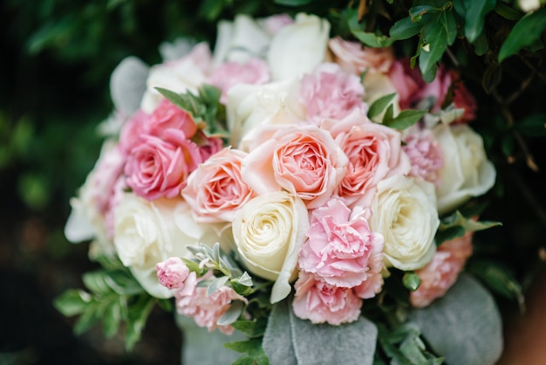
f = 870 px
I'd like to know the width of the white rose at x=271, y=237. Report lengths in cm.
The estimated width of the white rose at x=271, y=237 is 4.6 centimetres.
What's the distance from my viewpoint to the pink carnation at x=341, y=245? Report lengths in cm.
The pink carnation at x=341, y=245 sits 54.8 centimetres from the camera.
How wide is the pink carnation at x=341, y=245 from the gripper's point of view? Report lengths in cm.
The real-world width of the pink carnation at x=341, y=245 is close to 5.5 centimetres.
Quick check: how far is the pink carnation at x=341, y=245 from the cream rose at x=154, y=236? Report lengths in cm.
Measured point to point, the pink carnation at x=341, y=245 and the cream rose at x=154, y=236 are 13.3 centimetres apart.
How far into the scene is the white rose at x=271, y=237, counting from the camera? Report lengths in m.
From the viewpoint of this photo, the white rose at x=271, y=237 is 0.559 metres away.
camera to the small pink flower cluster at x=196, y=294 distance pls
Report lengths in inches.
From the lens, the small pink flower cluster at x=196, y=294 is about 22.7 inches away.
